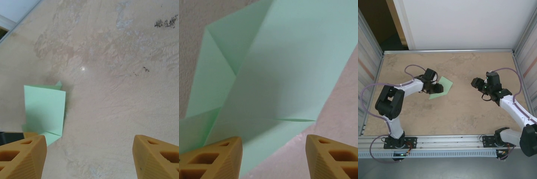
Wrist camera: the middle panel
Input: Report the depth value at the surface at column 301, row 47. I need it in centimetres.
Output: 11.1 centimetres.
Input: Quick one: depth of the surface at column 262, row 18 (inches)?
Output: 4.0 inches.
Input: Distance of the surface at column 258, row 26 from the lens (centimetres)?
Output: 10.3 centimetres.
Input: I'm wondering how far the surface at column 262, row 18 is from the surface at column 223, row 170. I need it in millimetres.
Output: 96 millimetres.
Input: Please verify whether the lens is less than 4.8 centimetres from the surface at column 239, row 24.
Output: No.
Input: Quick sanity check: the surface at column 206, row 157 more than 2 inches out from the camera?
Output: Yes.
